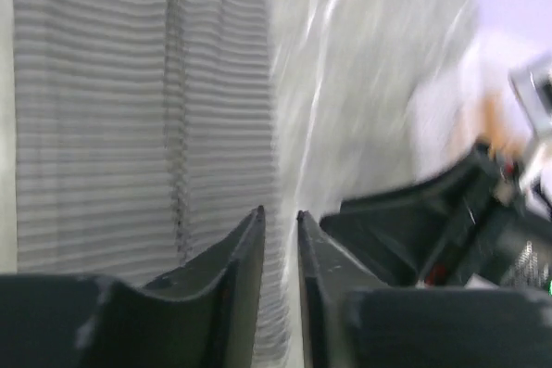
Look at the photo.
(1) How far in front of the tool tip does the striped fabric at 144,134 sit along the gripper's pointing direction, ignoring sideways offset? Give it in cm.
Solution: Close to 12.3 cm.
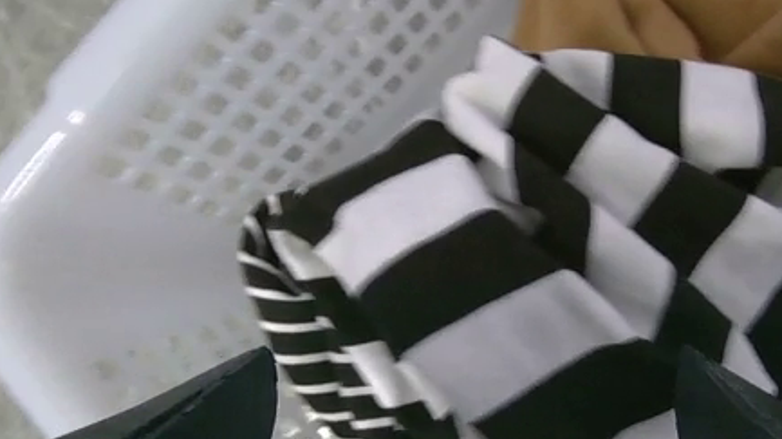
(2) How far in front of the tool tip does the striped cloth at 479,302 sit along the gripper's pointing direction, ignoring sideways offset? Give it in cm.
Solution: Close to 1.1 cm.
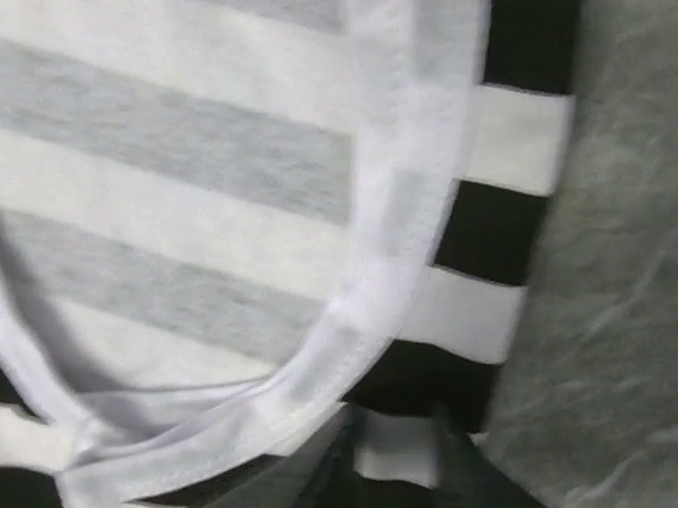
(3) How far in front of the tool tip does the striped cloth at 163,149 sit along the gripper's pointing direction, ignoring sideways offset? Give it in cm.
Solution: Close to 4.3 cm.
